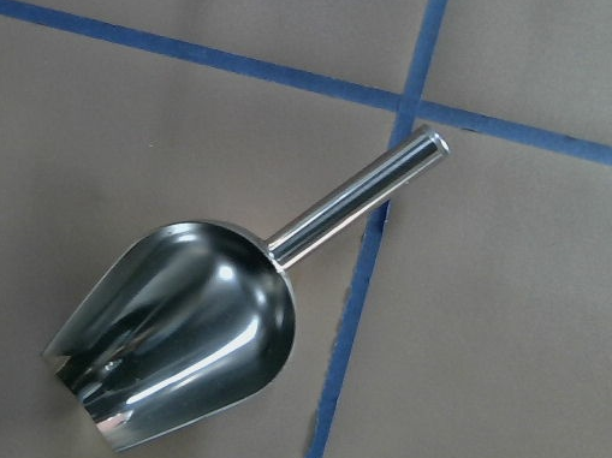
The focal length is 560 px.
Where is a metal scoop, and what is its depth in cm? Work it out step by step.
Position in the image: (183, 331)
Opposite edges: (75, 395), (444, 157)
Size in the image = sqrt((444 - 75)^2 + (395 - 157)^2) = 439 px
Actual size: about 23.5 cm
Distance = focal length * actual size / size in the image = 560 * 23.5 / 439 = 30.0 cm
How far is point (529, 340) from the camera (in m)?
0.308
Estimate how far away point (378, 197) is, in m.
0.258
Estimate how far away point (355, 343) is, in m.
0.314
